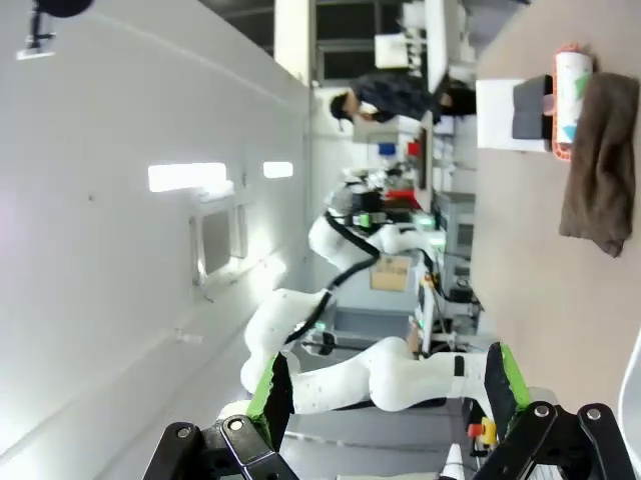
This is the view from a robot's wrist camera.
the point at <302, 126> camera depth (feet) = 17.4
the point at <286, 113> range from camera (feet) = 15.5
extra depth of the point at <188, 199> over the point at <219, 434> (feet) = 8.5
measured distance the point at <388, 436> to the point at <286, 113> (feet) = 13.5
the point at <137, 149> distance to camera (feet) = 6.9
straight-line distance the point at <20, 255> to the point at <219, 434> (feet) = 5.9
